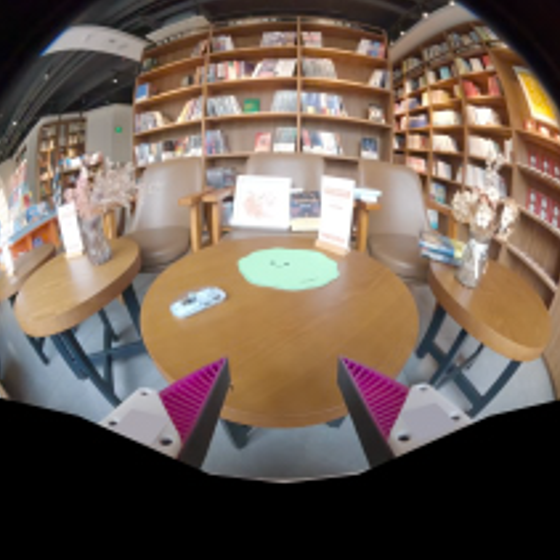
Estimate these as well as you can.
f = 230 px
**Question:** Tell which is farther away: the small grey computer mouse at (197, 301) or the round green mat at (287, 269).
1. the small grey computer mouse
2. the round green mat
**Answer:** 2

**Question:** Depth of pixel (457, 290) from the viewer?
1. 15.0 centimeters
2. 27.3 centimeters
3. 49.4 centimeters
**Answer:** 3

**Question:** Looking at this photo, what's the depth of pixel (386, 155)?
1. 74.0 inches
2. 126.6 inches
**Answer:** 1

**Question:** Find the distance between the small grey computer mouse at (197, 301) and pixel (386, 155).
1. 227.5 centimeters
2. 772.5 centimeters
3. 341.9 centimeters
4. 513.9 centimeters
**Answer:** 1

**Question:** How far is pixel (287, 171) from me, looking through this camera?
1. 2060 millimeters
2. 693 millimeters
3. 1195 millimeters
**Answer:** 3

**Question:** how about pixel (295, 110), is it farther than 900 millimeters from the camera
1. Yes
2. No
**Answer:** 1

